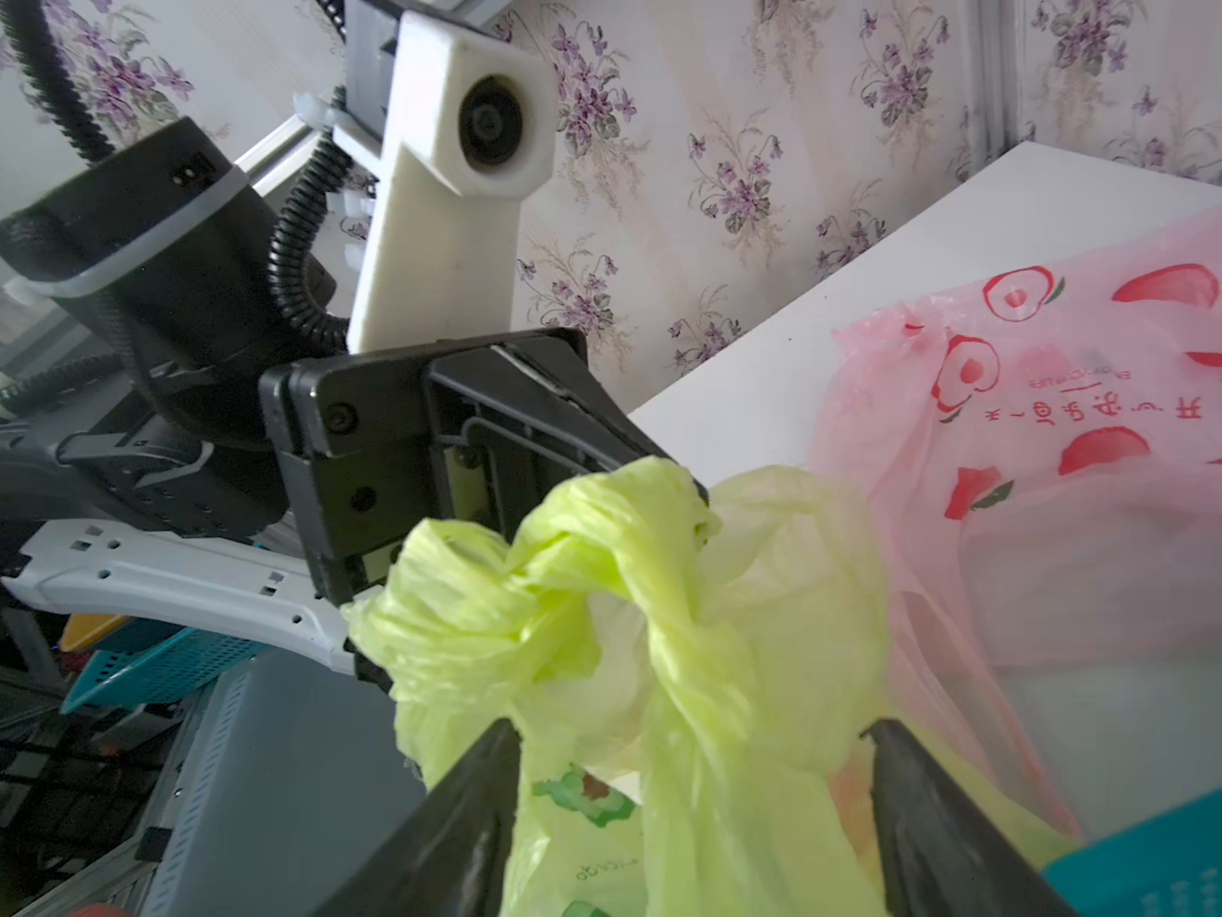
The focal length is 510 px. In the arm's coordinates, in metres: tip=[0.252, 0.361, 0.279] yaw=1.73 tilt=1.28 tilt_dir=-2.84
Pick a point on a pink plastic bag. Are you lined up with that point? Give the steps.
Pink plastic bag: pixel (1120, 431)
Going straight down, the gripper lands at: (917, 913)
Error right in the image ≈ 0.210 m
Error up in the image ≈ 0.236 m
Image right, in the arm's axes = (cos(yaw), sin(yaw)) = (cos(1.73), sin(1.73)) = (-0.159, 0.987)
Image up, in the arm's axes = (-sin(yaw), cos(yaw)) = (-0.987, -0.159)
Move = error right × image right + error up × image up = 0.210 × (-0.159, 0.987) + 0.236 × (-0.987, -0.159) = (-0.266, 0.170) m
Goal = tip + move = (0.252, 0.361) + (-0.266, 0.170) = (-0.014, 0.531) m
Length of the move = √((-0.266)² + 0.170²) = 0.316 m
Lined up (within 0.02 m)? 0.316 ≥ 0.02, so no
